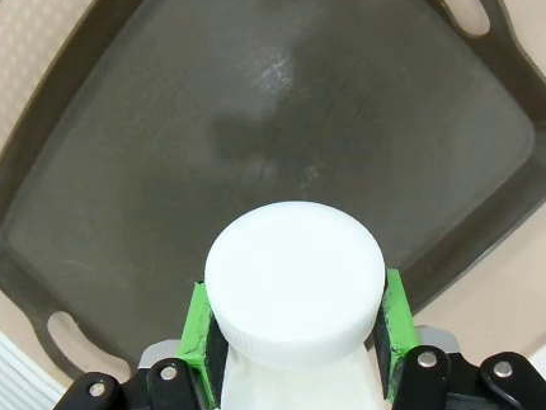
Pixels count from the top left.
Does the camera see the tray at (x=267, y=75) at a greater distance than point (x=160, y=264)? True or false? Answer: False
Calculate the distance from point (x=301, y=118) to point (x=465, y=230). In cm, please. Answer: 13.0cm
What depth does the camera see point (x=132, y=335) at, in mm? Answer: 360mm
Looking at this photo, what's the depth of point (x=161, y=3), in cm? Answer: 26.6cm
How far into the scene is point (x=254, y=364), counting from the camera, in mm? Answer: 130mm
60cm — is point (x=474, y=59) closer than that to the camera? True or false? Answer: True
